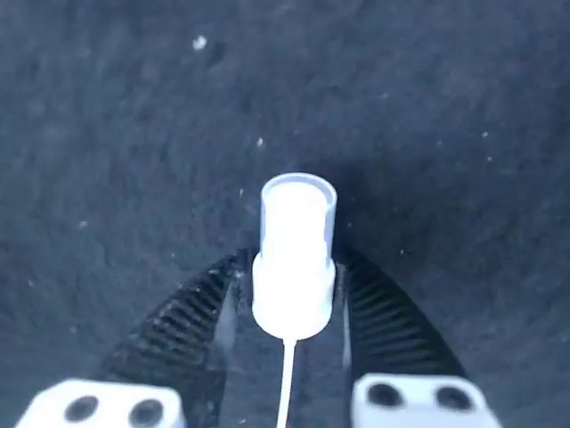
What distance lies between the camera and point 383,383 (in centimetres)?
8.0

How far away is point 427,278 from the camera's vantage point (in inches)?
4.38

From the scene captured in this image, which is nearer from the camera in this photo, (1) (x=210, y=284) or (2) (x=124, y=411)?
(2) (x=124, y=411)

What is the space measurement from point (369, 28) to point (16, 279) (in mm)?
123

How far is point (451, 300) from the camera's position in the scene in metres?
0.115

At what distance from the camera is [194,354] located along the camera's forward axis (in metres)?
0.091

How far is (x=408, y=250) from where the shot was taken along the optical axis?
0.350 ft

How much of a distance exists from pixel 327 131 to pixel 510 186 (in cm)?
4.5

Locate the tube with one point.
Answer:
[287, 383]

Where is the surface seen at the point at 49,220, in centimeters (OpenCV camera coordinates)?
(-6.3, 0.3, 11.1)

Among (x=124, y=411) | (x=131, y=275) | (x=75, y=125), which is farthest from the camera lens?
(x=131, y=275)

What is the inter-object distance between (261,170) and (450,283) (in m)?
0.061

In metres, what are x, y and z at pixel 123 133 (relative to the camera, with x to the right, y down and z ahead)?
(-0.036, -0.018, 0.095)

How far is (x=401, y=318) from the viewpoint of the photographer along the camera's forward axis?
9.7 centimetres

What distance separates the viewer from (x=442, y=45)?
0.079m

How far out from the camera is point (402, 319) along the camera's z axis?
0.319 ft

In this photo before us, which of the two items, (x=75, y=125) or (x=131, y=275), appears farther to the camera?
(x=131, y=275)
